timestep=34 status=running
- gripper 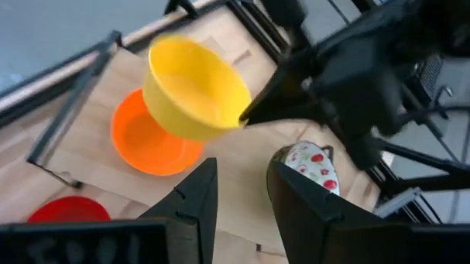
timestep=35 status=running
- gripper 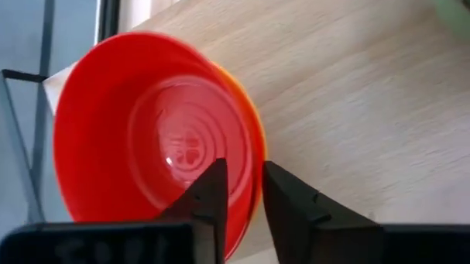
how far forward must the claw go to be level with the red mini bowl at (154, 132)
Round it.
About 0.07 m along the axis.
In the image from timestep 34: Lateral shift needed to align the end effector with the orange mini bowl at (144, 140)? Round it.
0.11 m left to line up with the orange mini bowl at (144, 140).
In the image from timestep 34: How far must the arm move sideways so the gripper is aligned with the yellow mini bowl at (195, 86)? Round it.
I'd say 0.05 m left.
